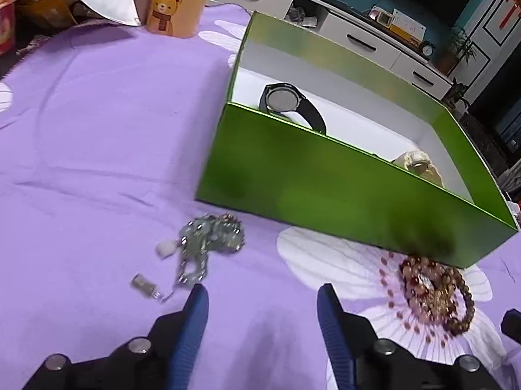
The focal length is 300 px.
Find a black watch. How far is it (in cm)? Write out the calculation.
Position in the image: (280, 98)
Endpoints: (262, 92), (320, 114)
Apparent size = sqrt((320 - 262)^2 + (114 - 92)^2) = 62 px
Actual size: about 5.5 cm
Distance = focal length * actual size / apparent size = 300 * 5.5 / 62 = 26.6 cm
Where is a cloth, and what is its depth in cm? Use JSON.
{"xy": [18, 241], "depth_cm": 11.8}
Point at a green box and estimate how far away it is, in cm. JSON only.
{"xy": [272, 167], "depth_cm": 15.7}
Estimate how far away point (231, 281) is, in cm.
15.8
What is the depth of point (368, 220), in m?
0.190
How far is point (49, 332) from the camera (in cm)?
10.3
